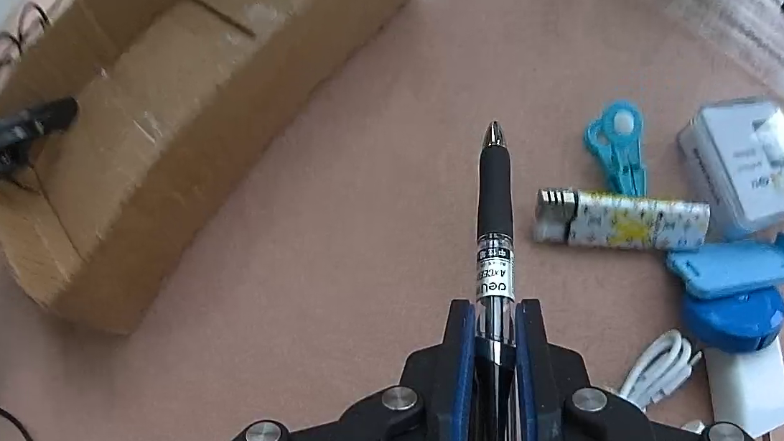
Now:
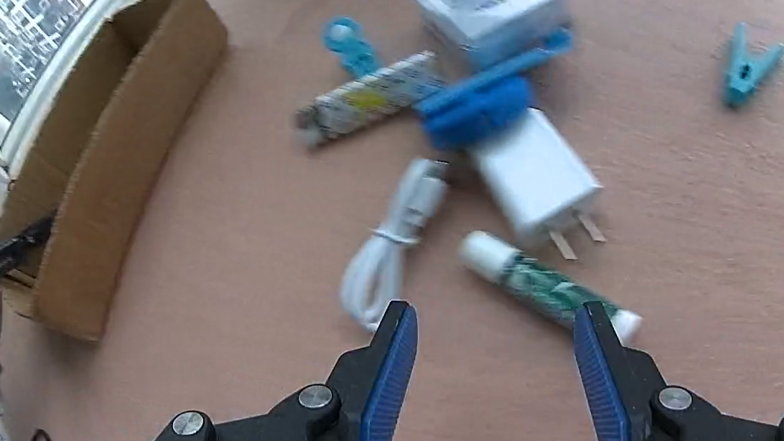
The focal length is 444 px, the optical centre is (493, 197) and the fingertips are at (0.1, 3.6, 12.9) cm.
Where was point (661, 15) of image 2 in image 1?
out of view
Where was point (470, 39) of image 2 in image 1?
[744, 218]
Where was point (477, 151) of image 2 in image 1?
[735, 357]
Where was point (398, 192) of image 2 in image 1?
[654, 365]
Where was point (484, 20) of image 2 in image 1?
[759, 202]
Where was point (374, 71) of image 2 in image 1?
[648, 197]
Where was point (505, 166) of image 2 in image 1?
[751, 382]
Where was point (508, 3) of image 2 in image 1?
[776, 188]
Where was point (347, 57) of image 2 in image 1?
[615, 153]
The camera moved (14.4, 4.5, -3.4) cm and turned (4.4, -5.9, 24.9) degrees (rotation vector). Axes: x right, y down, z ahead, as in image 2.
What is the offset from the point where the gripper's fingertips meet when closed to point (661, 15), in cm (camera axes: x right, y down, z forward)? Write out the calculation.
In image 1: out of view, so can't triangulate
Depth ≈ 22.7 cm
Right of the camera ≈ 9.7 cm
Down from the camera ≈ -10.5 cm
From the fingertips = (right, down, depth) - fingertips = (9.7, -10.5, 22.7) - (0.1, 3.6, 12.9) = (9.6, -14.1, 9.8) cm
Between the fingers? no
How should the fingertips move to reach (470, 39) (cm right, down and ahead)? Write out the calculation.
In image 1: (744, 218)
Lens distortion: too large to triangulate
Depth ≈ 20.7 cm
Right of the camera ≈ -1.1 cm
Down from the camera ≈ -7.7 cm
From the fingertips = (right, down, depth) - fingertips = (-1.1, -7.7, 20.7) - (0.1, 3.6, 12.9) = (-1.2, -11.3, 7.8) cm
Between the fingers? no
